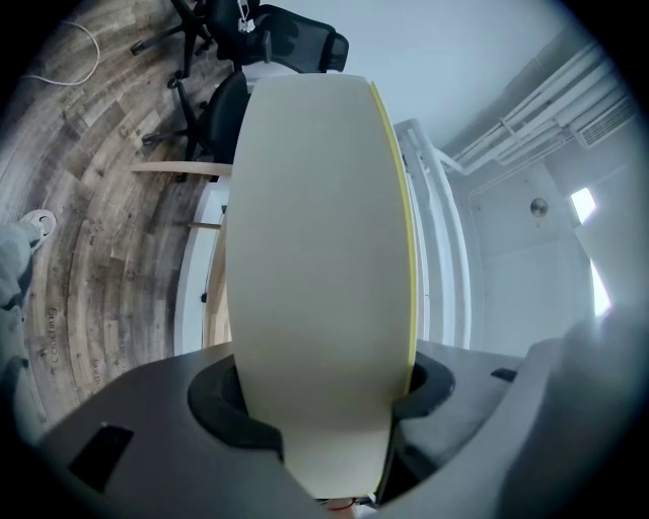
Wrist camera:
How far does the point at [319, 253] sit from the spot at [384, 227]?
1.3 inches
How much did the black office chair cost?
Can't tell from the photo.
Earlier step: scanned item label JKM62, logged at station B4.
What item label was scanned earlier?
JKM62
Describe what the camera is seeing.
A sideways fisheye view of a room with a large off-white panel with a yellow edge held at the gripper, black office chairs on a wood-look floor, and white walls and ceiling with pipes.
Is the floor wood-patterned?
Yes, the floor has a wood-plank pattern.
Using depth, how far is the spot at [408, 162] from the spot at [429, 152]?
11.0 inches
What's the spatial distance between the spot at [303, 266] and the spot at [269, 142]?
2.8 inches
